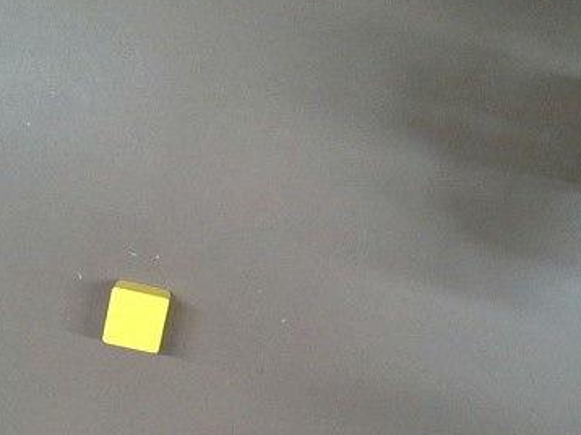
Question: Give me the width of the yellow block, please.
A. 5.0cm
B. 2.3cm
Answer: A

